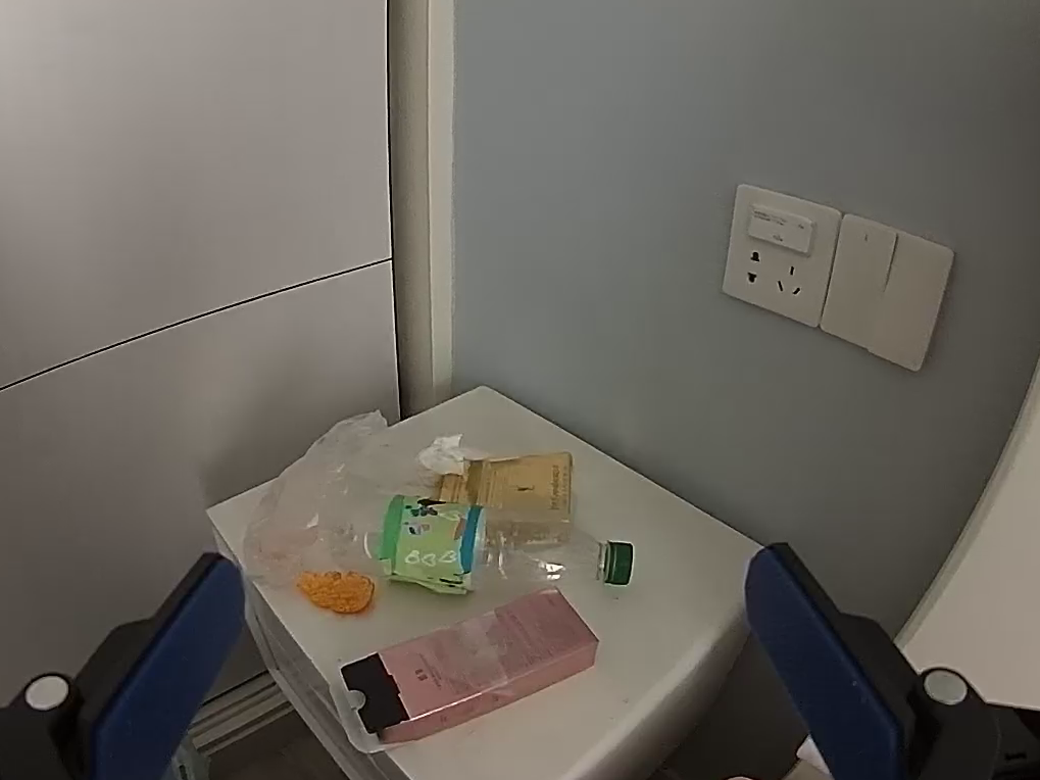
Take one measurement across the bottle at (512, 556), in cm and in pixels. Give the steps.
Actual size ≈ 20.2 cm
Opposite edges: (367, 536), (630, 573)
Size in the image = √((630 − 367)² + (573 − 536)²) = 266 px
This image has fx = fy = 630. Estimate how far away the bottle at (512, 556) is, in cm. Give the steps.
Depth = focal length × actual size ÷ size in the image = 630 × 20.2 ÷ 266 = 47.8 cm
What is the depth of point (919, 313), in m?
0.358
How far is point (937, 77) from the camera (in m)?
0.292
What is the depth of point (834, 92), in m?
0.352
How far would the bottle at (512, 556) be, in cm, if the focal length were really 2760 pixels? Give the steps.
Depth = focal length × actual size ÷ size in the image = 2760 × 20.2 ÷ 266 = 209.6 cm
